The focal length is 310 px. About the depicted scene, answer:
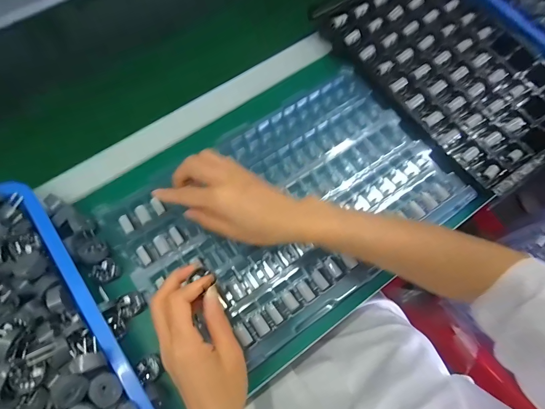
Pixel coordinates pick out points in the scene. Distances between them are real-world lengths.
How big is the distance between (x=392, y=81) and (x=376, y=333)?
369mm

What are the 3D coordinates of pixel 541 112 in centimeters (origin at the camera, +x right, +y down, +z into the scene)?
(34.7, -11.7, 41.3)

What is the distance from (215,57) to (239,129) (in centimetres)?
90.3

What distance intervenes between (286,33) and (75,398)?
1049 mm

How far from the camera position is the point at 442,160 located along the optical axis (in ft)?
1.242

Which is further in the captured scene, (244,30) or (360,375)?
(244,30)

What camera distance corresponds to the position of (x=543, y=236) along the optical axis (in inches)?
20.05

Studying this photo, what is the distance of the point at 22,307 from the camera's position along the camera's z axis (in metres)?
0.289

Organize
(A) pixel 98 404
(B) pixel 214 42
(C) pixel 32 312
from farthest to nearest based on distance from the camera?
(B) pixel 214 42 > (C) pixel 32 312 > (A) pixel 98 404

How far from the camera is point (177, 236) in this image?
1.086 feet

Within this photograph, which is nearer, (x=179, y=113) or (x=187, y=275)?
(x=187, y=275)

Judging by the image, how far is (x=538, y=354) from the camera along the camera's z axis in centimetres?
21.2

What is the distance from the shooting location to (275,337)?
0.980 feet

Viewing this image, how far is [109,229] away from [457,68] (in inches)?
18.89

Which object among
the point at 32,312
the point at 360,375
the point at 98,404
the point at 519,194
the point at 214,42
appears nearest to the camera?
the point at 98,404

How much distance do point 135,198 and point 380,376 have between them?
0.400m

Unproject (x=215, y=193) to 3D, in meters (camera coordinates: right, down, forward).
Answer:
(-0.053, -0.008, 0.279)

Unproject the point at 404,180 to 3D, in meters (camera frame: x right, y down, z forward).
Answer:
(0.155, -0.027, 0.369)

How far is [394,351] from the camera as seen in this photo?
43.7 cm

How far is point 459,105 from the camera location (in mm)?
405

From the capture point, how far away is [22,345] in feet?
0.917

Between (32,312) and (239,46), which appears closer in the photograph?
(32,312)

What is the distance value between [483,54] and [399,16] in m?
0.127
